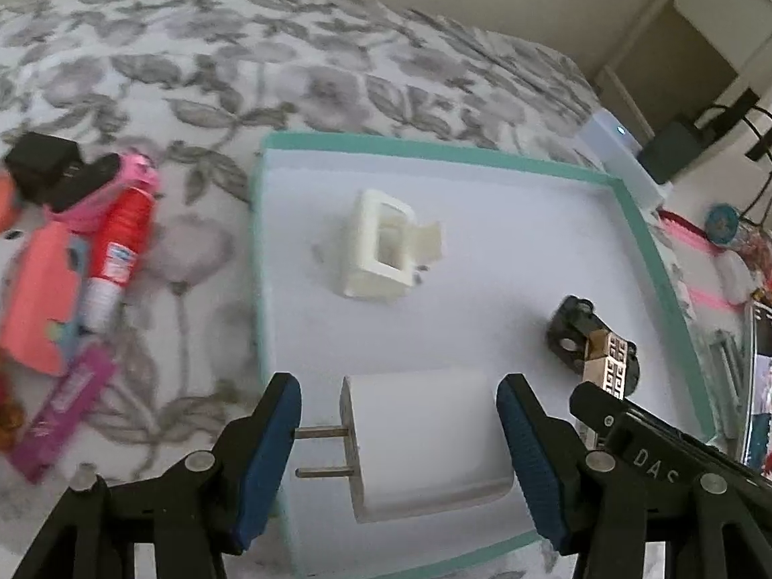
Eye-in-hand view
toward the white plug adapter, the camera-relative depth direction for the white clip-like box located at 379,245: closer
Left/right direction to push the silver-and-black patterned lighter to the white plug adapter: left.
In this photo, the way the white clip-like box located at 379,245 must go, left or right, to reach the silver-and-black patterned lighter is right.
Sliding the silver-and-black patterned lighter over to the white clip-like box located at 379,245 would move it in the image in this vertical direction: up.
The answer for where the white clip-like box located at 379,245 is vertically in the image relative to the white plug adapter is up.
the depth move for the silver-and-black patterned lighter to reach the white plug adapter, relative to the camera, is closer
